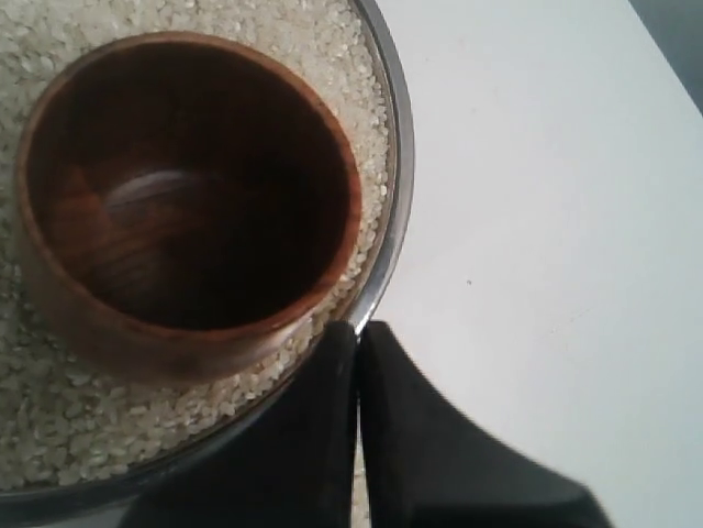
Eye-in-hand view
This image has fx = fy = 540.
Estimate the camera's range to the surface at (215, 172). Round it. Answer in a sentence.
From the viewpoint of this photo, the surface at (215, 172) is 0.16 m away.
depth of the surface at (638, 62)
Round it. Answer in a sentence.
Along the camera's viewing axis, the surface at (638, 62) is 0.31 m out.
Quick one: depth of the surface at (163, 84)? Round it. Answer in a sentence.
The range from the camera to the surface at (163, 84) is 0.13 m.
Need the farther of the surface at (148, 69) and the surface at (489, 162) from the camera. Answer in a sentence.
Of the two, the surface at (148, 69) and the surface at (489, 162), the farther is the surface at (489, 162).
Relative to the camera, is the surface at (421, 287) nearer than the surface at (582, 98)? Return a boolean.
true
